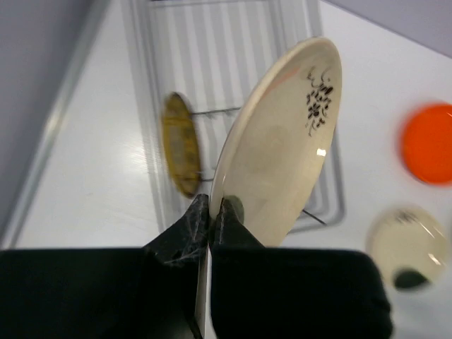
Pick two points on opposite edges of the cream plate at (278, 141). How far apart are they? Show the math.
Actual span ≈ 11.9 cm
Edges: (244, 217), (328, 40)
Span in the image = √((328 - 244)² + (217 - 40)²) = 196 px
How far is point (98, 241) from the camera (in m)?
0.45
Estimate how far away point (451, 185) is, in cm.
52.5
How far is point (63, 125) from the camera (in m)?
0.44
